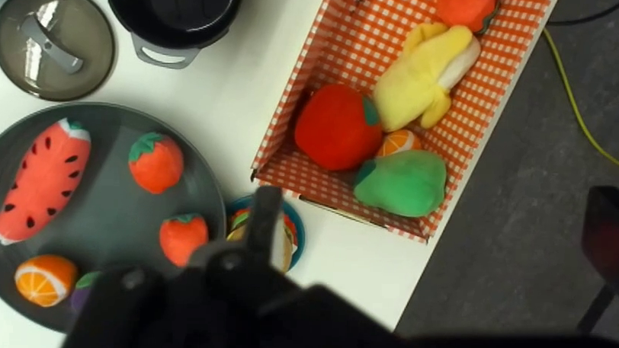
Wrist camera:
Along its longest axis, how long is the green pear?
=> 82 millimeters
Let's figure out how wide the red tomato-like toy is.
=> 78 millimeters
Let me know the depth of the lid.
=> 532 millimeters
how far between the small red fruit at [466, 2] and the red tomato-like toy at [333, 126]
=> 168 millimeters
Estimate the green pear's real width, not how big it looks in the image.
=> 58 millimeters
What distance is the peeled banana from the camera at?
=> 522 millimeters
